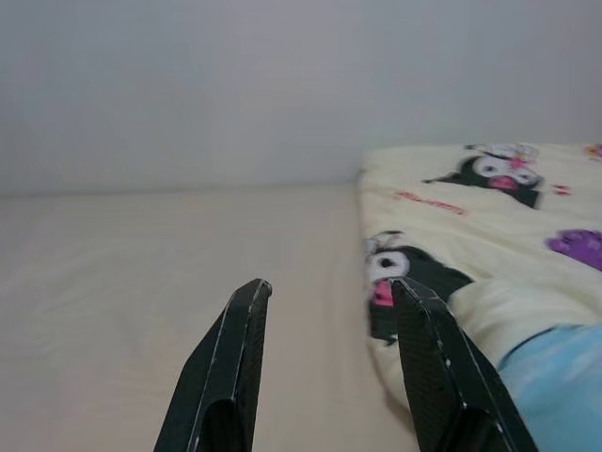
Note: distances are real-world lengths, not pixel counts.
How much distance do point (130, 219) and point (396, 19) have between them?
2.387 ft

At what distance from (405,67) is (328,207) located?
1.163 feet

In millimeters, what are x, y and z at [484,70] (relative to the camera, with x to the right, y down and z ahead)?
(397, -344, 838)

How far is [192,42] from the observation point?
2.805 feet

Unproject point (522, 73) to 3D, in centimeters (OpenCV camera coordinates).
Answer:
(47.9, -33.5, 83.7)

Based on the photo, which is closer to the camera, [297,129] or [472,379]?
[472,379]

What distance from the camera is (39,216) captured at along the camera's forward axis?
93.7 cm

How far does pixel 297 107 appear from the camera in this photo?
89.7 cm

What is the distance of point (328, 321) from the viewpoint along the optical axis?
519 mm

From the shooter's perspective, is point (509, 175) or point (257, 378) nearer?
point (257, 378)

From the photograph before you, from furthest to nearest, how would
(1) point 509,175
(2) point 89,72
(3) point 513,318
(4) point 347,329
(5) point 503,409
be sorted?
1. (2) point 89,72
2. (1) point 509,175
3. (4) point 347,329
4. (3) point 513,318
5. (5) point 503,409

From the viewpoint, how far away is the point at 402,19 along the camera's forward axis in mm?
814

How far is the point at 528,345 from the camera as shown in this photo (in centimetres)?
33.9

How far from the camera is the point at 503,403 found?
0.220ft

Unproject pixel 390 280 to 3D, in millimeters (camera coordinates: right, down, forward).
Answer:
(112, 68, 497)

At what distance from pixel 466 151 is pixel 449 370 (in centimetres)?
87.5

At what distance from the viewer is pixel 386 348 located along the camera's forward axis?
43.1cm

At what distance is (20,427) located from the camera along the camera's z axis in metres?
0.415

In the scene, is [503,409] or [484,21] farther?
[484,21]

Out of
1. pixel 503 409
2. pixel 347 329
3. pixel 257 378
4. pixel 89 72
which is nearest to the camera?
pixel 503 409

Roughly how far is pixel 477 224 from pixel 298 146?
0.470 metres

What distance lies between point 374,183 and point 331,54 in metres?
0.302
